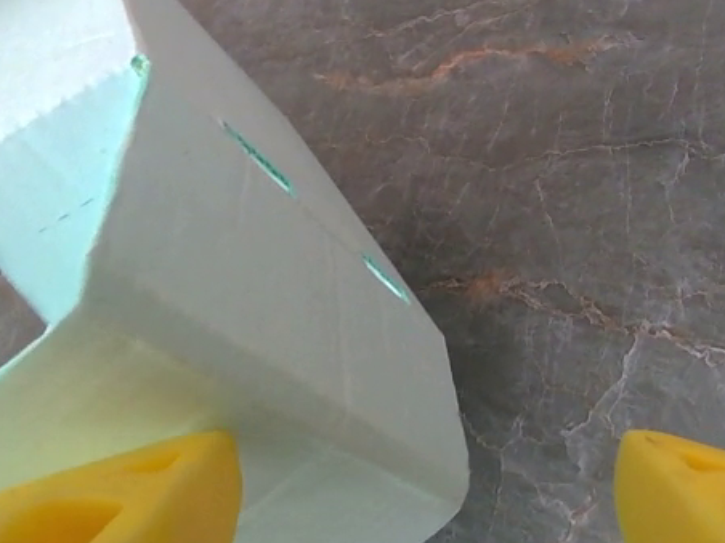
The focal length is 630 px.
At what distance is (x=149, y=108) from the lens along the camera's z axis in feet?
0.338

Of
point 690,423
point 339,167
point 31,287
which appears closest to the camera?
point 31,287

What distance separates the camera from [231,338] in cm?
9.1

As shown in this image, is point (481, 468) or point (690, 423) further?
point (481, 468)

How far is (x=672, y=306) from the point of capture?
18.5cm

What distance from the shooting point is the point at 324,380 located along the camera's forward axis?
0.106 m

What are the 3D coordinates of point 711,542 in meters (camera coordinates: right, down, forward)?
(0.036, 0.028, 0.064)

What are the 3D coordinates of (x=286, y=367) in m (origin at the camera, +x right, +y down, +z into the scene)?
(-0.011, 0.015, 0.098)

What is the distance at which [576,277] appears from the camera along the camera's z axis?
210 millimetres

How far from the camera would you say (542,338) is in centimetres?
21.3

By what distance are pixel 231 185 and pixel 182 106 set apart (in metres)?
0.016

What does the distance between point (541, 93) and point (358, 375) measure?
17.1 cm

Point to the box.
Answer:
(212, 297)

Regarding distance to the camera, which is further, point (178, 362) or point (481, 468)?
point (481, 468)

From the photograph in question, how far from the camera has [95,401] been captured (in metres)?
0.087

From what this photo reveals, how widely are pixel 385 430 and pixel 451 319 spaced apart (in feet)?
0.425

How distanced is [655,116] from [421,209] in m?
0.103

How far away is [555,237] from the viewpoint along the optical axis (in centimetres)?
22.0
